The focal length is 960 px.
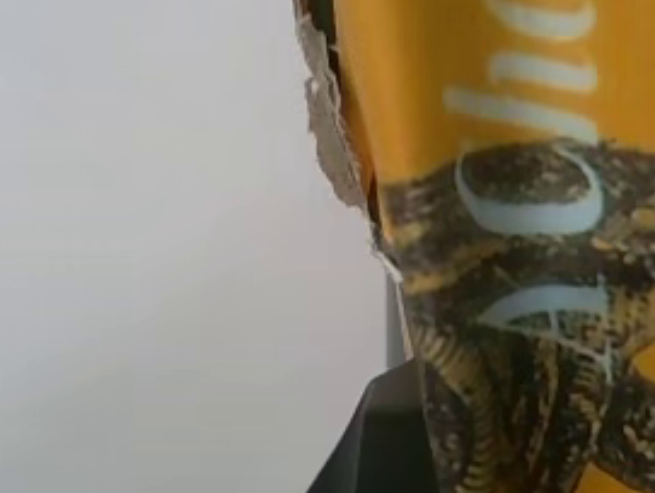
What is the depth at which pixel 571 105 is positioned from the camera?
0.06 m

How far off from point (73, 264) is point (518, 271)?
0.60 metres

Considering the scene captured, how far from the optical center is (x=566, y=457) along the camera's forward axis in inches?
2.38

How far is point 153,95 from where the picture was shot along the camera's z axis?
0.62 metres

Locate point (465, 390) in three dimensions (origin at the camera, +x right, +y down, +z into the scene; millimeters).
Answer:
(9, 9, 60)

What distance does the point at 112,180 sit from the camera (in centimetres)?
62.3

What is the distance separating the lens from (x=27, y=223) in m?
0.62

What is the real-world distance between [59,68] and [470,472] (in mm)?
586

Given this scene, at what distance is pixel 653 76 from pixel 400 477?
0.03 m

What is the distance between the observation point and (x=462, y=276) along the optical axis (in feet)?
0.20

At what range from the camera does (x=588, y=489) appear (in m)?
0.06

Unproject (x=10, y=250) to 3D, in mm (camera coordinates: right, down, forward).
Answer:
(-197, 4, 623)

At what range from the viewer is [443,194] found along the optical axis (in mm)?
60

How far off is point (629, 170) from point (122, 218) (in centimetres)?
59.0

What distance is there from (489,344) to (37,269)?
599 mm

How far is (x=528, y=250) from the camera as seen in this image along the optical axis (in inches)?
2.36

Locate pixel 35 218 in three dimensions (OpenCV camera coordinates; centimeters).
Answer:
(-18.1, -1.6, 62.1)
